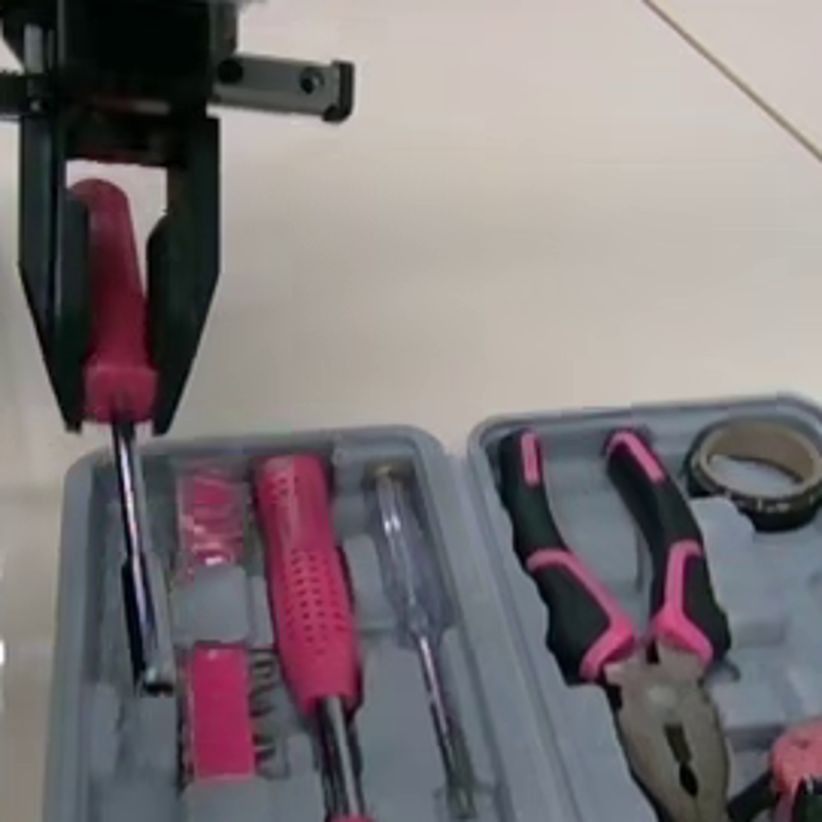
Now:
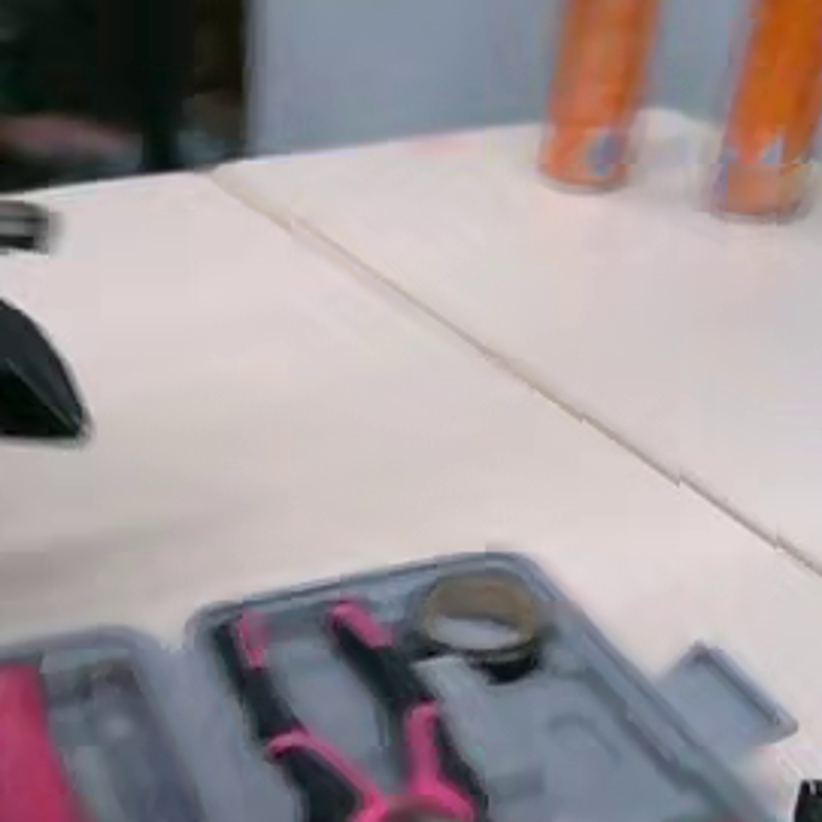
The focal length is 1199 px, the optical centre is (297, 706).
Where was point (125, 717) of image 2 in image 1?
[402, 513]
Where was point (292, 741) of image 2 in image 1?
[553, 559]
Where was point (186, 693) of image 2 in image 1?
[461, 498]
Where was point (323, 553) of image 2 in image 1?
[617, 377]
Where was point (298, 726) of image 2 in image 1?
[561, 545]
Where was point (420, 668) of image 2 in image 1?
[690, 506]
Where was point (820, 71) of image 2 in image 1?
out of view
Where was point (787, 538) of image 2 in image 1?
out of view
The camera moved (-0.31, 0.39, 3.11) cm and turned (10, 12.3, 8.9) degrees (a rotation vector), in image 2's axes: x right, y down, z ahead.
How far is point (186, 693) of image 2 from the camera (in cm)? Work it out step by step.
Match in image 1: (461, 498)
Lens distortion: small
With the camera's turn undone = (461, 498) rotated by (-10, -12.3, -8.9) degrees = (185, 707)
Shift in y = 707 - 693 = 14 px
Pixels from centre = 707 - 706 = 1 px
Depth = (focal length * move down - pixels from centre * move ahead) / shift = (1199 * 0.39 - 1 * 3.11) / 14 = (467.61 - 3.11) / 14 = 464.5 / 14 = 33.2 cm
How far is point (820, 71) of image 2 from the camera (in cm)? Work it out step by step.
Match in image 1: out of view, so can't triangulate
Depth by eye ≈ 66.2 cm
